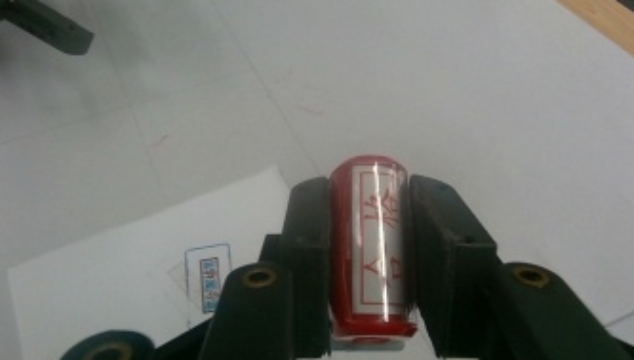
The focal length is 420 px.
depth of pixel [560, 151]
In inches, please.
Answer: The estimated depth of pixel [560, 151] from the camera is 11.1 in.
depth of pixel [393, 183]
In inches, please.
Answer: The estimated depth of pixel [393, 183] from the camera is 3.6 in.
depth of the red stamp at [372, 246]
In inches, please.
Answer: The estimated depth of the red stamp at [372, 246] from the camera is 3.4 in.
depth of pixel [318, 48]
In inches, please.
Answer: The estimated depth of pixel [318, 48] from the camera is 13.1 in.
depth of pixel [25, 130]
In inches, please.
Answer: The estimated depth of pixel [25, 130] from the camera is 10.8 in.
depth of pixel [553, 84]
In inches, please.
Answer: The estimated depth of pixel [553, 84] from the camera is 12.6 in.
